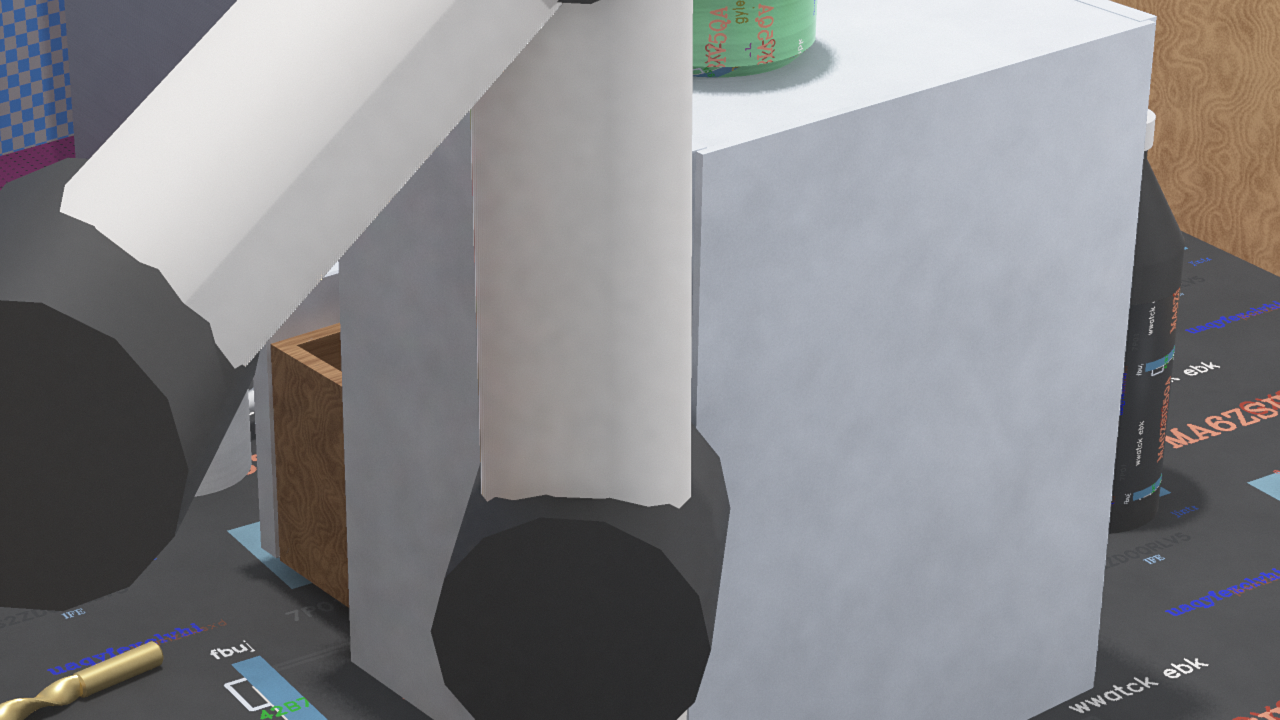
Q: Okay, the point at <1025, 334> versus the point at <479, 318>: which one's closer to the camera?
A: the point at <479, 318>
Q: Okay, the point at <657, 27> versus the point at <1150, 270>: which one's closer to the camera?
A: the point at <657, 27>
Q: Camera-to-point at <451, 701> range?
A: around 118.4 cm
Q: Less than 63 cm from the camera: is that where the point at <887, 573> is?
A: no
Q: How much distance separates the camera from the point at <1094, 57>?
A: around 108.8 cm
